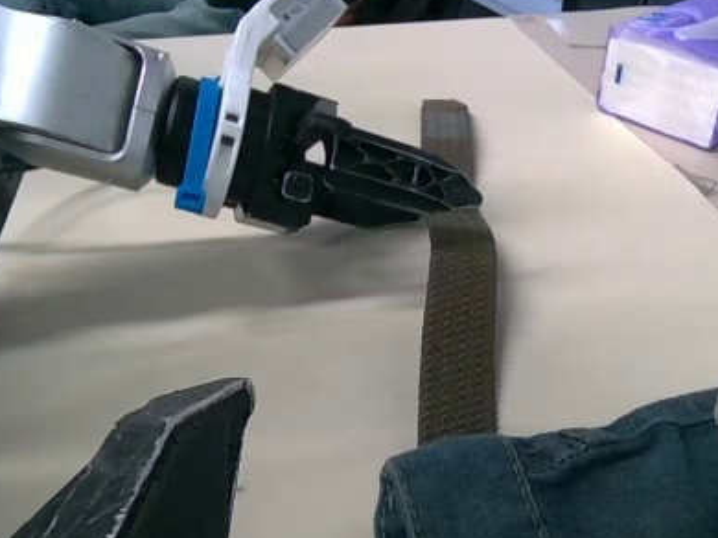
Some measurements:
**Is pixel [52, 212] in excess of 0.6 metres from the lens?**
no

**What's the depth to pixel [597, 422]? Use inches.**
10.6 inches, roughly.

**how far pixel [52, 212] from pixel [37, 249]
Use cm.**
Roughly 3.5 centimetres.

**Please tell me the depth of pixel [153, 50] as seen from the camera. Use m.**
The camera is 0.301 metres from pixel [153, 50].

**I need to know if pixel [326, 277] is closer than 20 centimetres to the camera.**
no

